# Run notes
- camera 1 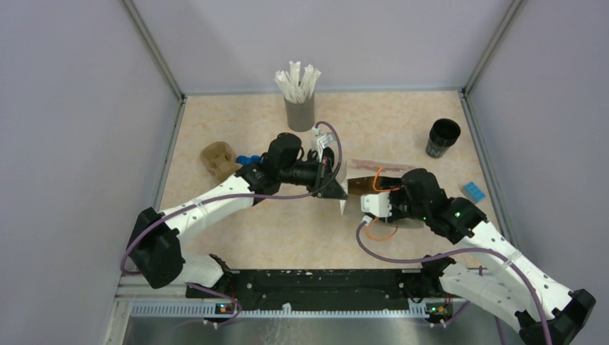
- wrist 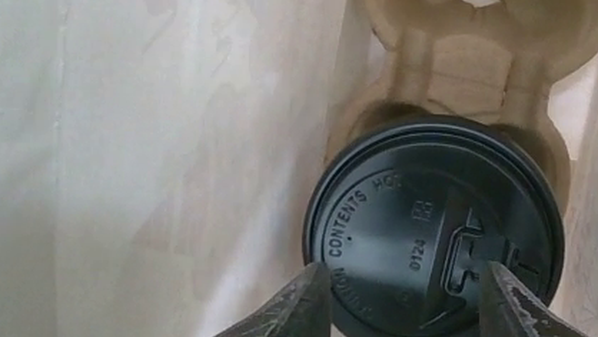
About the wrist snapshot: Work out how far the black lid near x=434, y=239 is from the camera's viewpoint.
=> Roughly 17.3 centimetres from the viewpoint.
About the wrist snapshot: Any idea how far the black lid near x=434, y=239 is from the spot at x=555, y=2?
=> About 8.1 centimetres, straight-line.
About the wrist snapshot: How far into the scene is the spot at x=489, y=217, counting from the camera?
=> It's about 16.8 centimetres away.
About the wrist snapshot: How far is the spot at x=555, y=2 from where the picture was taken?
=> It's 17.7 centimetres away.
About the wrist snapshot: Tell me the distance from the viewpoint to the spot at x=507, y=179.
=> It's roughly 16.5 centimetres from the lens.
